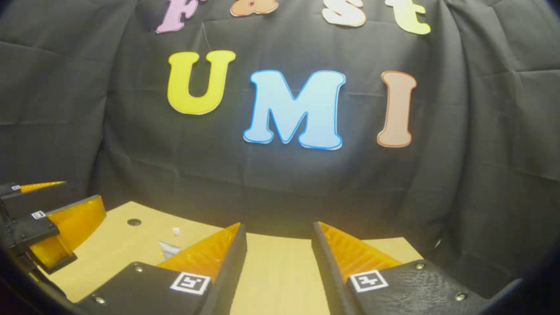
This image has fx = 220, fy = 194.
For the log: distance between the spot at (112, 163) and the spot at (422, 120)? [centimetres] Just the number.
147.1
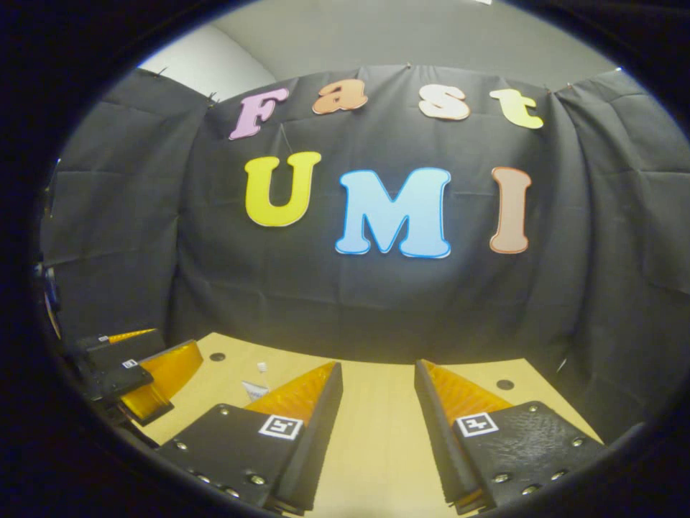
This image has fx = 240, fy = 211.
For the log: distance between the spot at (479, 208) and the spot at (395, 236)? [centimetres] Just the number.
28.5
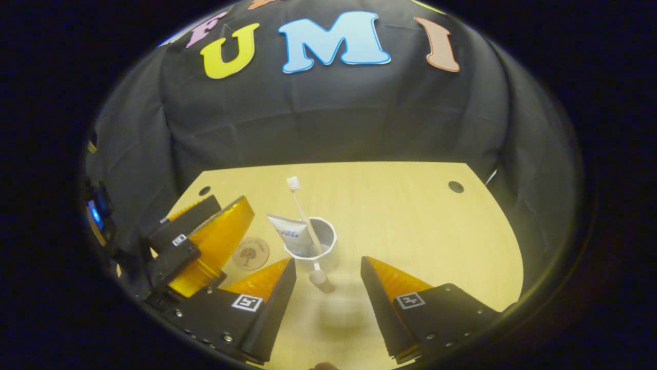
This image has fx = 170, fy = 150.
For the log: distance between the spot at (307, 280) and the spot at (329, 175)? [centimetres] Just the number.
33.7
